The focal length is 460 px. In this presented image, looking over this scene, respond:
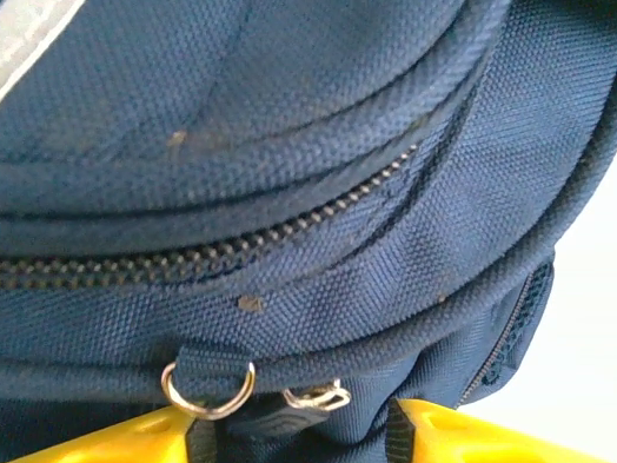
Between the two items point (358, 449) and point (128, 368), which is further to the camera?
point (358, 449)

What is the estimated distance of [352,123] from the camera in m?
0.059

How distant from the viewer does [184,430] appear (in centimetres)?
7.4

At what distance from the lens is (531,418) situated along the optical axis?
236 mm

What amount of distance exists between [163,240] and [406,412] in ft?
0.172

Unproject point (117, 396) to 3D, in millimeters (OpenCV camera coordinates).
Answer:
(-29, 25, 68)

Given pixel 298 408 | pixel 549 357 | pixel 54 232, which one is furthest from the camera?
pixel 549 357

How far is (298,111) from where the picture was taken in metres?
0.059

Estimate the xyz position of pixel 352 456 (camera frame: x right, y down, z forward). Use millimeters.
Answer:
(10, 49, 99)

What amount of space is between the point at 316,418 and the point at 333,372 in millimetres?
18

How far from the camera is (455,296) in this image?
7.9 centimetres

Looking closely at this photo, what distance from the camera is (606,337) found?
291mm

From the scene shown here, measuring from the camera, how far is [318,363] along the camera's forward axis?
74mm

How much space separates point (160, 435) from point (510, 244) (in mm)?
67

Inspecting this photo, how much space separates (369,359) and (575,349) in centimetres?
25.2

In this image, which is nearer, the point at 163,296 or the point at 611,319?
the point at 163,296

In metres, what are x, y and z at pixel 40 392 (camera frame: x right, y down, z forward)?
(-0.039, 0.024, 0.065)

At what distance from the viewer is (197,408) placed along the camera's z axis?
0.070 m

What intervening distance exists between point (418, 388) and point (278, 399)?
38 millimetres

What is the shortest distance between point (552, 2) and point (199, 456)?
9.1cm

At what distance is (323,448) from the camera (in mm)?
98

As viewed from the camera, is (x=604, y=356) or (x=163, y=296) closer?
(x=163, y=296)

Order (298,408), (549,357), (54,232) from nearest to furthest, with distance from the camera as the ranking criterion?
(54,232)
(298,408)
(549,357)
